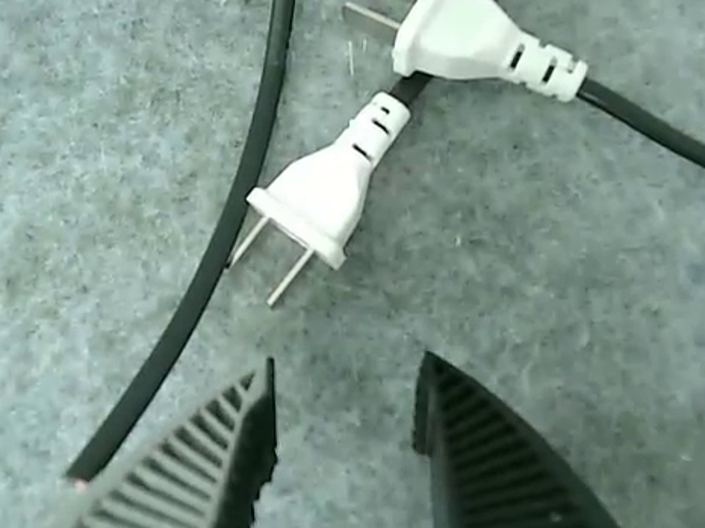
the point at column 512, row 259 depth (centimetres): 15.3
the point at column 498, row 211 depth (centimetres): 15.5
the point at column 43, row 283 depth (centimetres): 16.4
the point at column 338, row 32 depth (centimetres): 16.5
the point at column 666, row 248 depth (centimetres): 15.0
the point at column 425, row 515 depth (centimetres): 14.8
